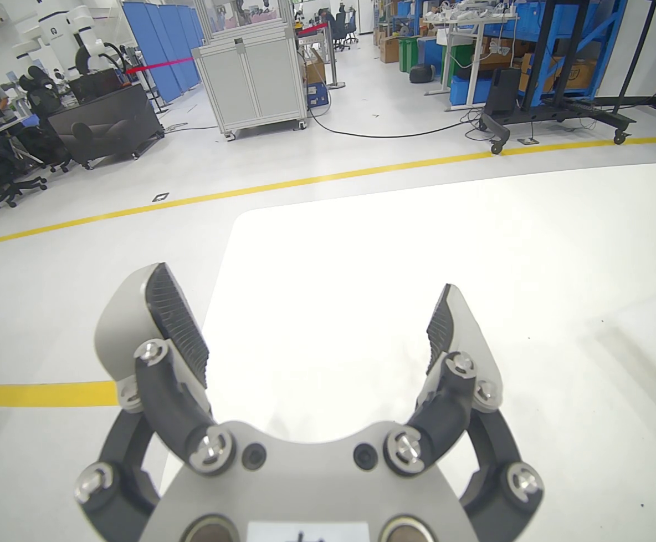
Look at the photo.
- excess range of the point at (264, 120) relative to the point at (268, 160): 0.45 meters
- real distance the point at (264, 120) to the point at (268, 160): 0.79 meters
- the point at (537, 143) z distance from camera: 1.92 meters
